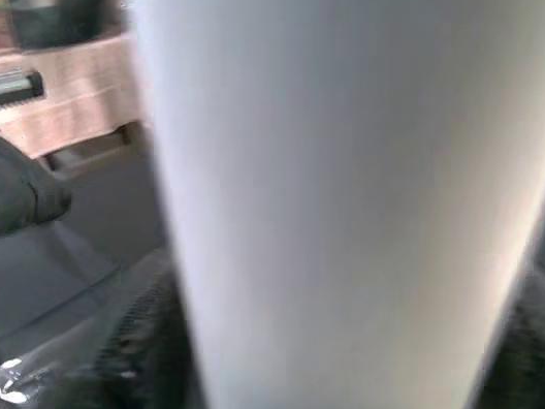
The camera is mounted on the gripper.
<question>If I drew a straight line from the point at x=236, y=66 to the point at x=505, y=176, how long would it be, in inches?</question>
<answer>1.2</answer>
<question>the camera and the point at x=109, y=125 more than 47 inches apart?</question>
<answer>No</answer>
<question>Can you see whether the point at x=224, y=88 or the point at x=502, y=371 is farther from the camera?</question>
<answer>point at x=502, y=371</answer>
